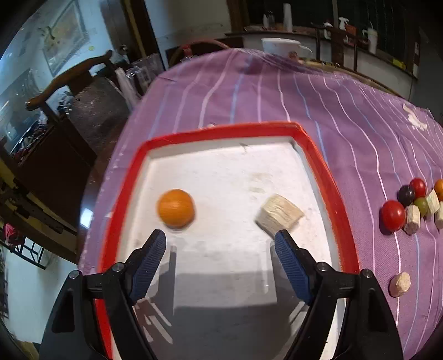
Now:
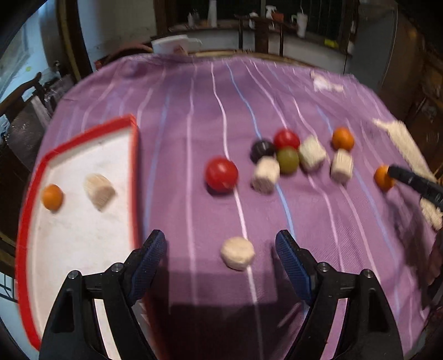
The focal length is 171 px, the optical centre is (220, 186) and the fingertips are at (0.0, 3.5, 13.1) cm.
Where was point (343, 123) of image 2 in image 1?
[439, 174]
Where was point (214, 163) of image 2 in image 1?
[393, 207]
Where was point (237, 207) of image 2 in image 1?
[397, 245]
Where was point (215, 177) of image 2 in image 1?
[394, 220]
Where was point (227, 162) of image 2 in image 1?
[401, 208]
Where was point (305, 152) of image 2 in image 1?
[430, 203]
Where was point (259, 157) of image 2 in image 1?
[408, 203]
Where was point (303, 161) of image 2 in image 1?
[428, 211]
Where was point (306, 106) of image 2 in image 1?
[416, 149]
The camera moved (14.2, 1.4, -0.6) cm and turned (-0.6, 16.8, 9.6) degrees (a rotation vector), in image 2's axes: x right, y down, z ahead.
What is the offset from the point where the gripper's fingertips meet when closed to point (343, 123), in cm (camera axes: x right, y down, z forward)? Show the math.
Same point in image 1: (439, 174)
Lens distortion: too large to triangulate
Depth by eye ≈ 21.5 cm
Right of the camera ≈ 20.4 cm
Down from the camera ≈ -10.3 cm
From the fingertips = (right, down, depth) - fingertips = (20.4, -10.3, 21.5) - (0.0, 3.5, 13.1) = (20.4, -13.8, 8.4) cm
If I closed now, would that point be between the fingertips? no
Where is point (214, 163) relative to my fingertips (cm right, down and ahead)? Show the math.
Same point in image 1: (393, 207)
Lens distortion: too large to triangulate
Depth by eye ≈ 14.7 cm
Right of the camera = (x - centre x) · depth / focal length = (214 - 220) · 14.7 / 171 = -0.5 cm
Down from the camera = (y - centre y) · depth / focal length = (163 - 186) · 14.7 / 171 = -2.0 cm
From the fingertips = (right, down, depth) - fingertips = (-0.5, -2.0, 14.7) - (0.0, 3.5, 13.1) = (-0.5, -5.5, 1.6) cm
If I closed now, would that point be between the fingertips? no
